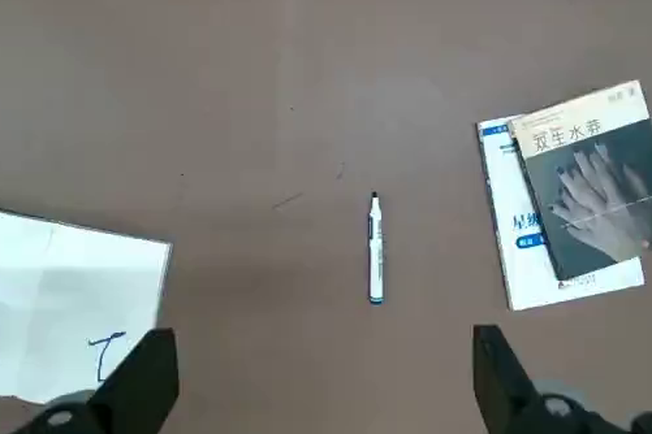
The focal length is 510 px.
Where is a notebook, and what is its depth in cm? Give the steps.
Position in the image: (52, 300)
Opposite edges: (20, 396), (55, 223)
Size in the image = √((55 − 20)² + (396 − 223)²) = 177 px
Actual size ≈ 20.7 cm
Depth = focal length × actual size ÷ size in the image = 510 × 20.7 ÷ 177 = 59.6 cm
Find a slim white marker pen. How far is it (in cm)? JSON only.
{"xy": [376, 238], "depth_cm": 61.8}
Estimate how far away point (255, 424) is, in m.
0.615
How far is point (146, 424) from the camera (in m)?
0.118
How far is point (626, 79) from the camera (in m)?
0.643
